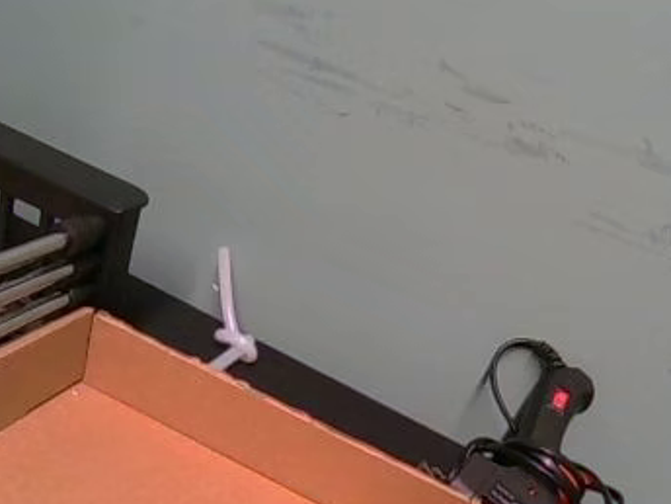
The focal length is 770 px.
What's the camera's distance to the brown box located at column 260, row 419? Report lengths in inches. A rough figure will do.
roughly 14 inches

Can you estimate how far the surface at column 391, row 387 is from the brown box located at column 260, row 419? Report lengths in inches. A rough figure will do.
roughly 4 inches

How distant is the surface at column 636, row 438 from the surface at column 389, row 167? Report lengths in inches. A rough figure will do.
roughly 8 inches

depth of the surface at column 166, row 104 relative to the surface at column 162, row 434, how much more
Report lengths in inches. A rough figure will do.
roughly 3 inches

Is the surface at column 207, row 251 set back farther from the camera than the surface at column 636, row 438? Reply YES or NO.
YES

The surface at column 24, row 184 and the surface at column 391, row 387: which of them is farther from the lens?
the surface at column 391, row 387

Compute the depth of the surface at column 389, row 167 in camera coordinates. Report lengths in inches. A rough figure will do.
roughly 16 inches

